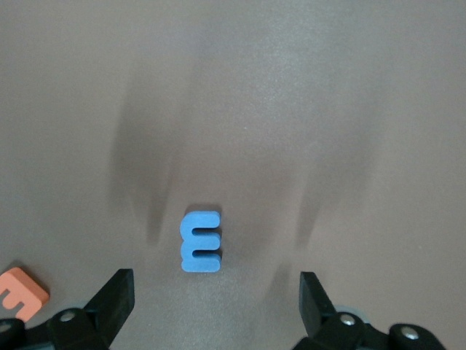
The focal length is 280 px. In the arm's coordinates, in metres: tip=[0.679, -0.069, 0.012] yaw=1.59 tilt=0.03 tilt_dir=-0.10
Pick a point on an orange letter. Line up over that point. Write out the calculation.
Orange letter: at (21, 293)
Spot straight below the gripper: (219, 271)
Error right in the picture: about -0.124 m
Error up in the picture: about -0.010 m
Picture right, in the arm's axes = (cos(yaw), sin(yaw)) = (cos(1.59), sin(1.59)) = (-0.019, 1.000)
Picture up, in the arm's axes = (-sin(yaw), cos(yaw)) = (-1.000, -0.019)
Move = error right * picture right + error up * picture up = -0.124 * (-0.019, 1.000) + (-0.010) * (-1.000, -0.019) = (0.012, -0.124) m
Target = tip + move = (0.679, -0.069) + (0.012, -0.124) = (0.691, -0.193) m
Distance to move = sqrt(0.012^2 + (-0.124)^2) = 0.125 m
Lined up before the move (within 0.02 m)? 0.125 >= 0.02, so no
